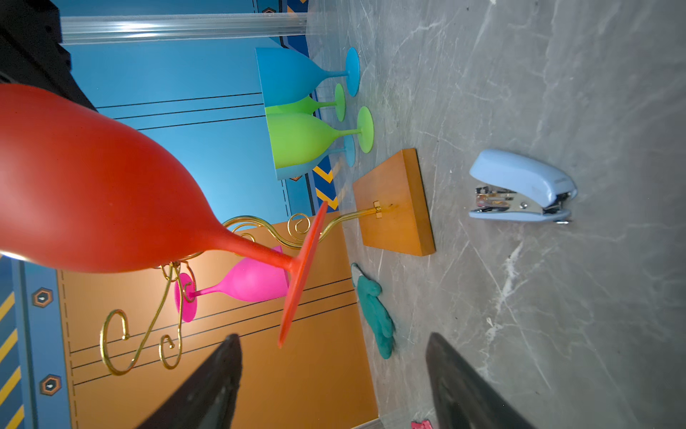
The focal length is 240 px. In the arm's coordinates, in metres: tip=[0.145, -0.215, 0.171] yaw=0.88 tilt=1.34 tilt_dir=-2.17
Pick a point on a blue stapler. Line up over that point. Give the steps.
Blue stapler: at (527, 190)
Spot straight below the gripper: (623, 272)
Error right in the picture ≈ -0.045 m
Error up in the picture ≈ 0.026 m
Picture right, in the arm's axes = (cos(yaw), sin(yaw)) = (cos(0.88), sin(0.88)) = (0.637, 0.771)
Picture up, in the arm's axes = (-sin(yaw), cos(yaw)) = (-0.771, 0.637)
Move = error right × picture right + error up × picture up = -0.045 × (0.637, 0.771) + 0.026 × (-0.771, 0.637) = (-0.049, -0.018) m
Target = tip + move = (0.145, -0.215) + (-0.049, -0.018) = (0.096, -0.233) m
Length of the move = √((-0.049)² + (-0.018)²) = 0.052 m
Lined up to begin with (within 0.02 m)? 0.052 ≥ 0.02, so no
